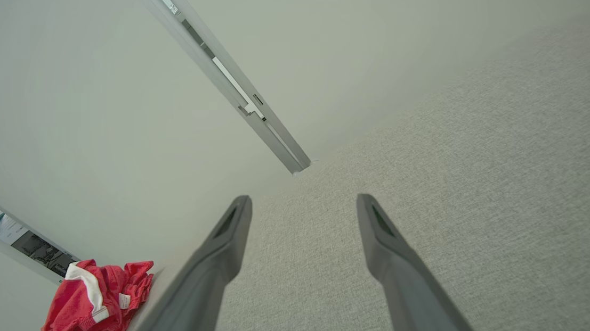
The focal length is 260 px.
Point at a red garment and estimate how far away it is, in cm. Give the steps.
Pixel: (100, 295)
Edges: (59, 287), (129, 322)
Size in the image = √((129 − 59)² + (322 − 287)²) = 78 px
Real size ≈ 13.7 cm
Depth = focal length × real size / size in the image = 260 × 13.7 / 78 = 45.7 cm
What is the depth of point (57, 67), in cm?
68.7
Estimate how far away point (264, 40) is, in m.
0.648
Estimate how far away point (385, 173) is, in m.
0.322
